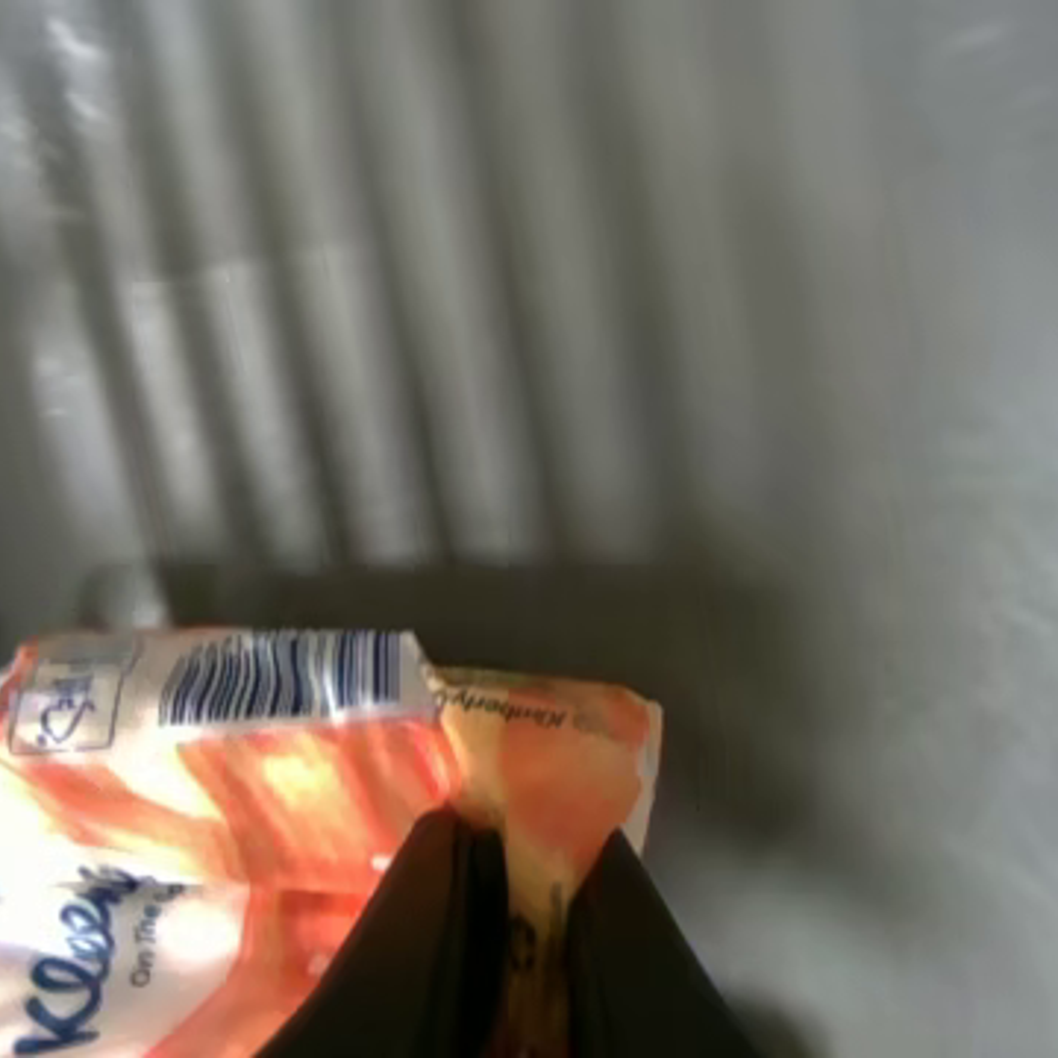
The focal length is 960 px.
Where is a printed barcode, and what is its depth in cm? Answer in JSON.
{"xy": [263, 674], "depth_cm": 9.6}
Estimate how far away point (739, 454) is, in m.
0.11
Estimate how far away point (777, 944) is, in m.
0.12
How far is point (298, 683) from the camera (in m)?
0.09
